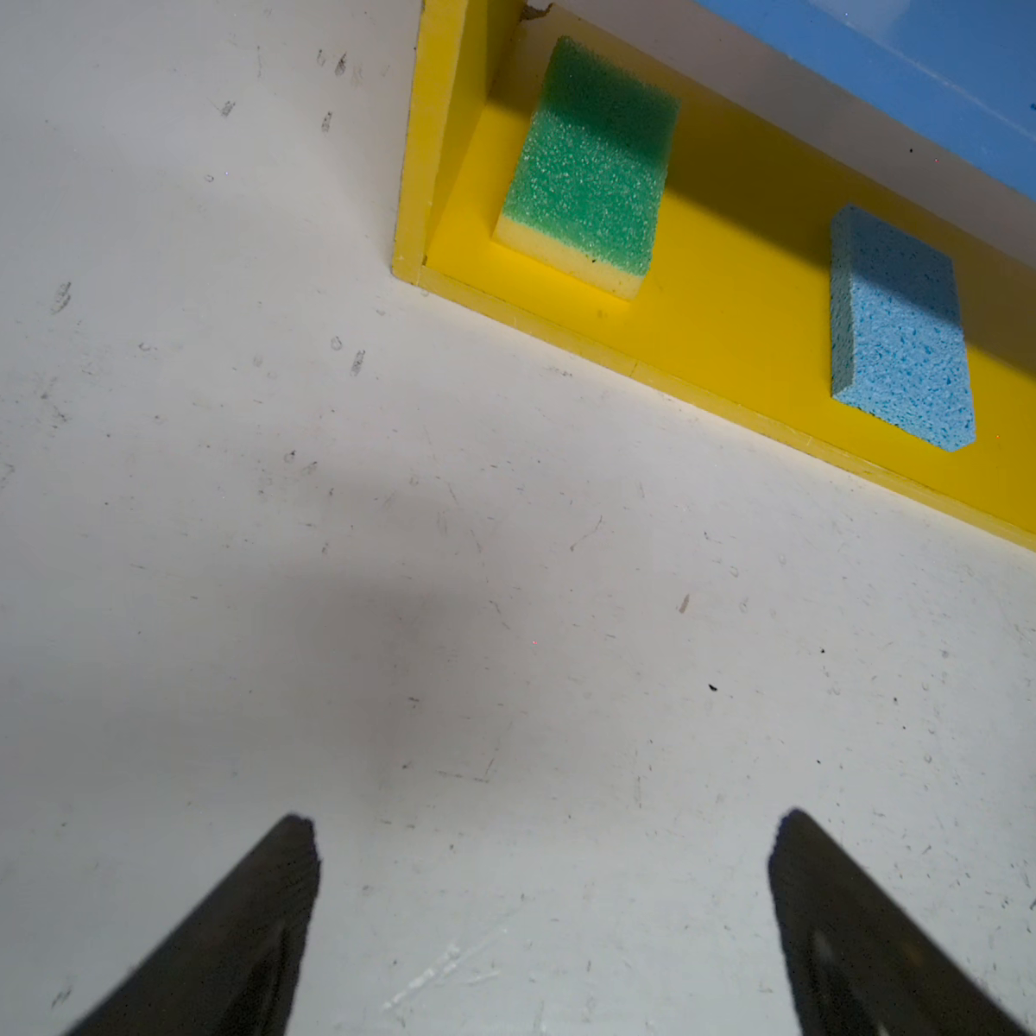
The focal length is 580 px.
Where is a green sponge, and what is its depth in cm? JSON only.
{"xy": [581, 206], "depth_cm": 25.0}
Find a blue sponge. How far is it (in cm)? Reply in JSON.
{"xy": [898, 336], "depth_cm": 30.0}
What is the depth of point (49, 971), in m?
0.146
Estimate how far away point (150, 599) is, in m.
0.180
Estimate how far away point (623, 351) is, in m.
0.258
